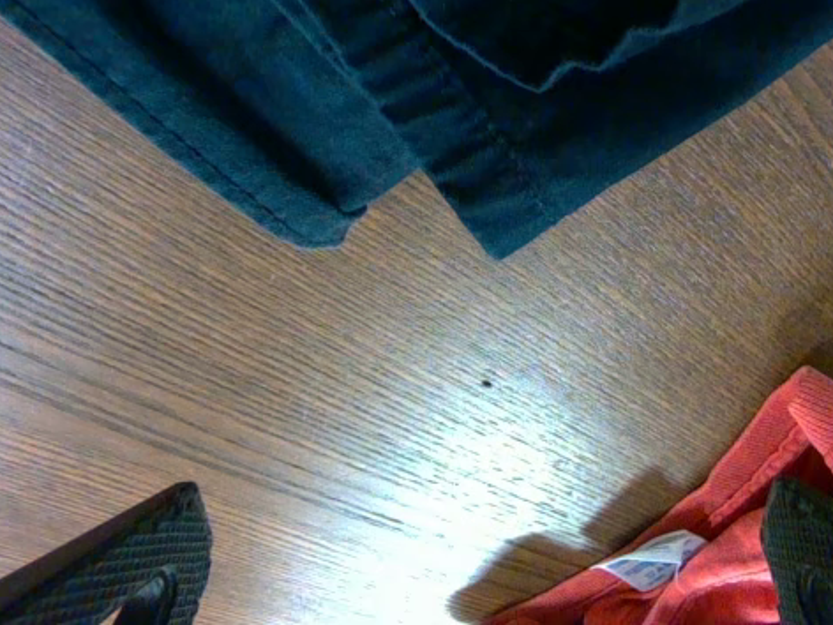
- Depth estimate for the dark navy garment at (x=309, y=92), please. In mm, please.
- 90 millimeters
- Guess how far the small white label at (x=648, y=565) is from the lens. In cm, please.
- 20.3 centimeters
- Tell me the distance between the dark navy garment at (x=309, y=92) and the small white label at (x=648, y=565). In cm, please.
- 18.9 centimeters
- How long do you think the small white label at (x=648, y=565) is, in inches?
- 1.3 inches
